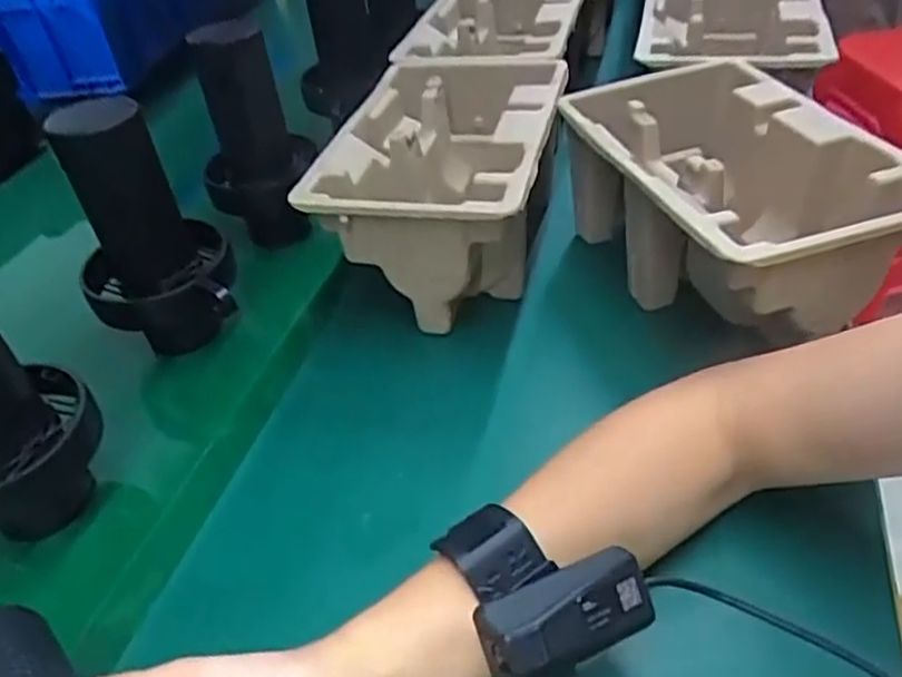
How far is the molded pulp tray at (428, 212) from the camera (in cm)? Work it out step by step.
Endpoints: (289, 194), (547, 194)
Actual span ≈ 19.4 cm
Span in pixels = 547 - 289 = 258 px
Focal length ≈ 730 px
Depth = focal length * actual span / span in pixels = 730 * 19.4 / 258 = 54.9 cm
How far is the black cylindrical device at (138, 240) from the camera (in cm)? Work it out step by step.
Endpoints: (110, 96), (176, 356)
Actual span ≈ 17.6 cm
Span in pixels = sqrt((176 - 110)^2 + (356 - 96)^2) = 268 px
Depth = focal length * actual span / span in pixels = 730 * 17.6 / 268 = 47.9 cm
